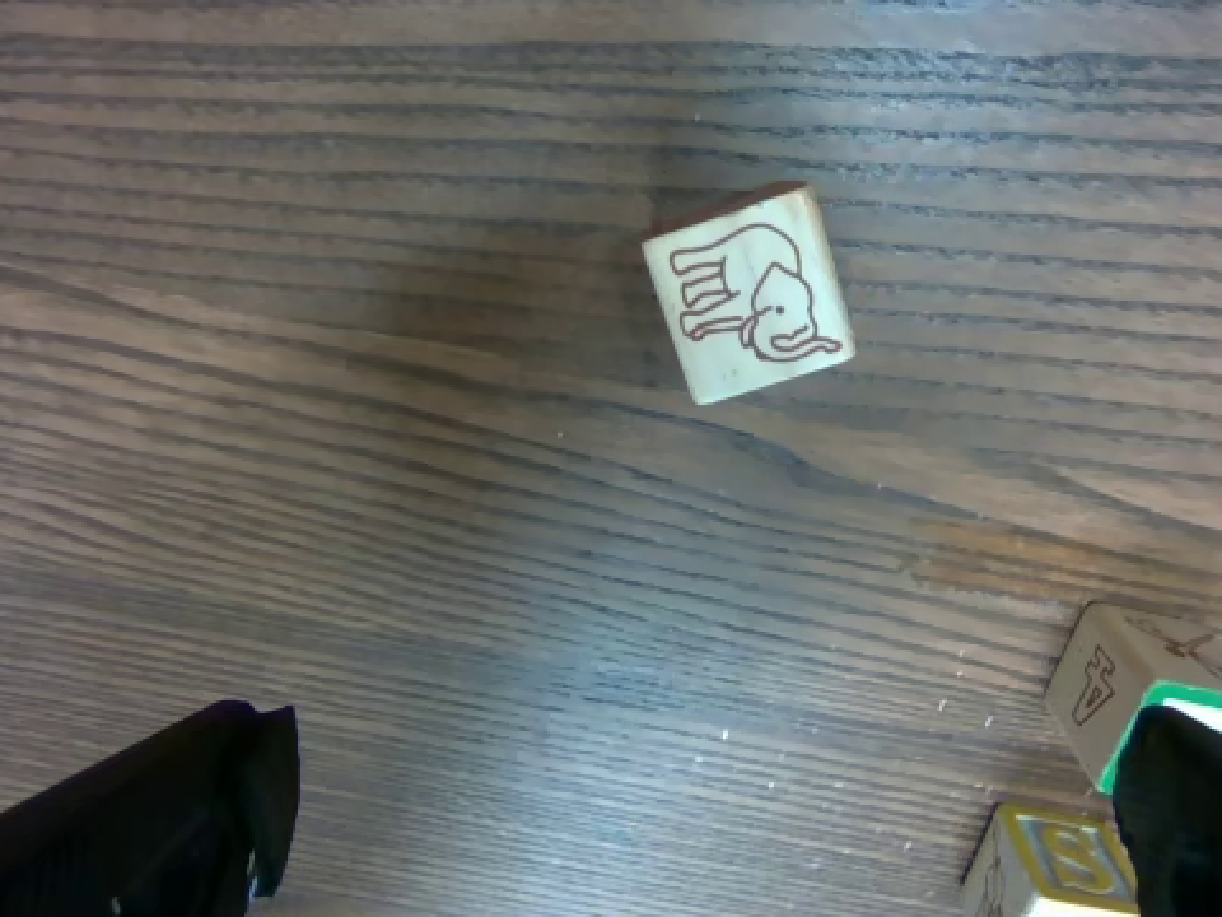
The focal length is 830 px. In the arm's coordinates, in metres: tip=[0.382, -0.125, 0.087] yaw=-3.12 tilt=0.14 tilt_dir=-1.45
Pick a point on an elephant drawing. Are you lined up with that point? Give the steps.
Elephant drawing: at (744, 299)
Spot straight below the gripper: (678, 480)
Gap right in the picture ≈ 0.012 m
Gap up in the picture ≈ 0.044 m
Picture right, in the arm's axes = (cos(yaw), sin(yaw)) = (cos(-3.12), sin(-3.12)) = (-1.000, -0.022)
Picture up, in the arm's axes = (-sin(yaw), cos(yaw)) = (0.022, -1.000)
Move = gap right · picture right + gap up · picture up = 0.012 · (-1.000, -0.022) + 0.044 · (0.022, -1.000) = (-0.011, -0.044) m
New position = tip + move = (0.382, -0.125) + (-0.011, -0.044) = (0.371, -0.169) m
Distance to move = √((-0.011)² + (-0.044)²) = 0.045 m
Lined up (within 0.02 m)? 0.045 ≥ 0.02, so no
